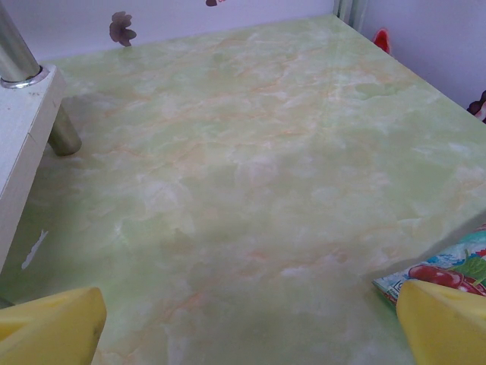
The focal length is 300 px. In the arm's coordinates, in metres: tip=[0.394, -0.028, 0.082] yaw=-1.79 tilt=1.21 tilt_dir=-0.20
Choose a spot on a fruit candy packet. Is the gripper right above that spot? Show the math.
Fruit candy packet: pixel (458, 268)
Where the gripper would land: (258, 358)
Offset right in the image ≈ 0.102 m
Offset up in the image ≈ 0.033 m
Image right, in the arm's axes = (cos(yaw), sin(yaw)) = (cos(-1.79), sin(-1.79)) = (-0.217, -0.976)
Image up, in the arm's axes = (-sin(yaw), cos(yaw)) = (0.976, -0.217)
Move = offset right × image right + offset up × image up = 0.102 × (-0.217, -0.976) + 0.033 × (0.976, -0.217) = (0.010, -0.107) m
New position = tip + move = (0.394, -0.028) + (0.010, -0.107) = (0.404, -0.135) m
Distance to move = √(0.010² + (-0.107)²) = 0.107 m
Lined up (within 0.02 m)? 0.107 ≥ 0.02, so no
